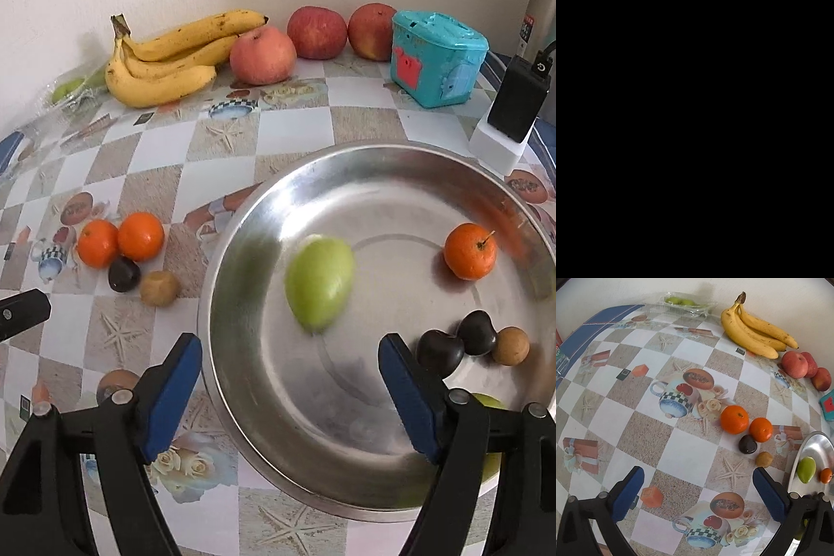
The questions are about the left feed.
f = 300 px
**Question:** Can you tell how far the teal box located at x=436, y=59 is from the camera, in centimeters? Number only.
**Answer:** 19

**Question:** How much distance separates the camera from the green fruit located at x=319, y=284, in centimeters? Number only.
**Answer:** 16

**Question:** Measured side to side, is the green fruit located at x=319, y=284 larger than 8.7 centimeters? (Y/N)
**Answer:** N

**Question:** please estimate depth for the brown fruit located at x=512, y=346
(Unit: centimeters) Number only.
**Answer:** 13

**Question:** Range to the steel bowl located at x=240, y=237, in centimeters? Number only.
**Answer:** 18

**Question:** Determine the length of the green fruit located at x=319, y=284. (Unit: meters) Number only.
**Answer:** 0.06

